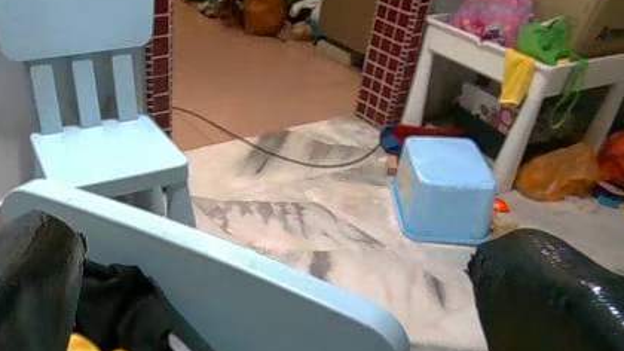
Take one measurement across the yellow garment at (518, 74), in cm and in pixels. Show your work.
Real size ≈ 14.6 cm
Edges: (514, 108), (521, 52)
Size in pixels = √((521 − 514)² + (108 − 52)²) = 56 px
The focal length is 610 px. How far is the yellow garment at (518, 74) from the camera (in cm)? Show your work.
Depth = focal length × real size / size in pixels = 610 × 14.6 / 56 = 159.0 cm
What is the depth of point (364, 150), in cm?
191.5
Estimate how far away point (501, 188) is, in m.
1.763
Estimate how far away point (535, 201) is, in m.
1.737
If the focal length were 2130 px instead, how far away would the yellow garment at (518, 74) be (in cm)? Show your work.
Depth = focal length × real size / size in pixels = 2130 × 14.6 / 56 = 555.3 cm
